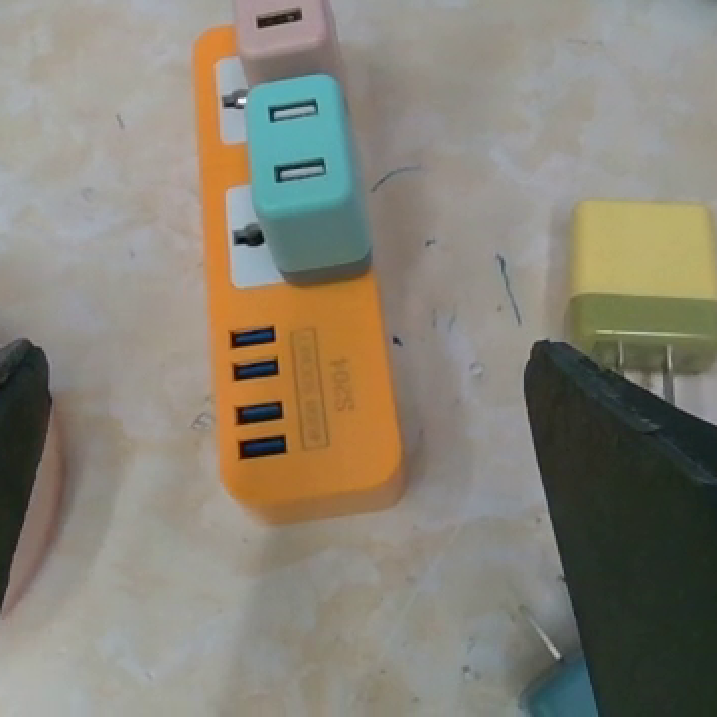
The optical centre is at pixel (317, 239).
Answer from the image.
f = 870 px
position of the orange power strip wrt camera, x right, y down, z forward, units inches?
(-0.1, 1.9, 9.1)

